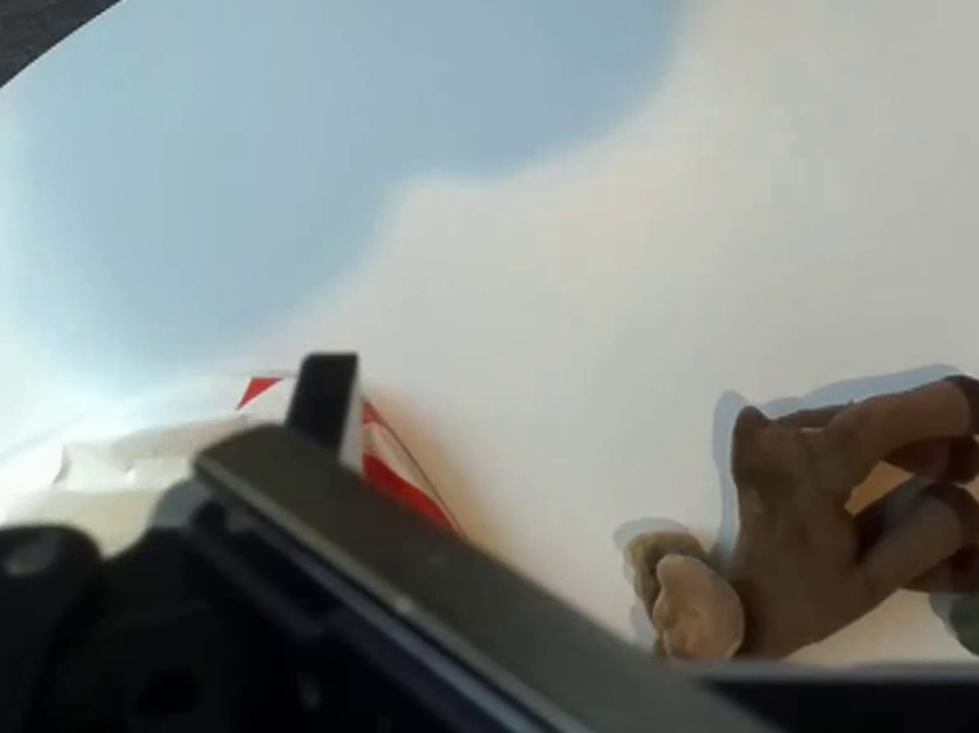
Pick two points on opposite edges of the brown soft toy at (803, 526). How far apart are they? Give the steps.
Actual span ≈ 15.3 cm
Edges: (626, 553), (974, 500)
Span in pixels = √((974 − 626)² + (553 − 500)²) = 352 px
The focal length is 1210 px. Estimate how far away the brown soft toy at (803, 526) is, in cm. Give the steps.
Depth = focal length × actual span / span in pixels = 1210 × 15.3 / 352 = 52.6 cm
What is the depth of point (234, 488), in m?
0.11
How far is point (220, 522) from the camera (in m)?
0.11
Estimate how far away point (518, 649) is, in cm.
8.5
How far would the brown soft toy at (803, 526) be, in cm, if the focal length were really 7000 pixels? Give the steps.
Depth = focal length × actual span / span in pixels = 7000 × 15.3 / 352 = 304.3 cm
